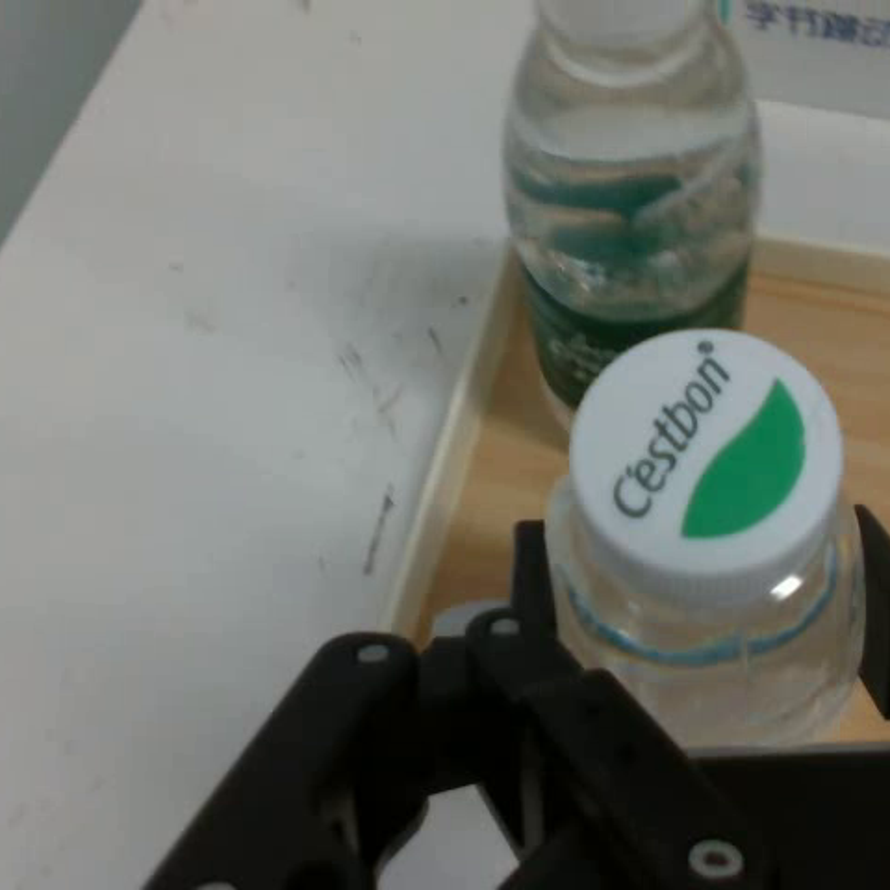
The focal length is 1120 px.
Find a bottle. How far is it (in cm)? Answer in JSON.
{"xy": [631, 149], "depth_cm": 22.9}
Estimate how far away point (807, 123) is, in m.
0.415
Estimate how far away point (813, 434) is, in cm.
14.9
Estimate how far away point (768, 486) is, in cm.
14.5
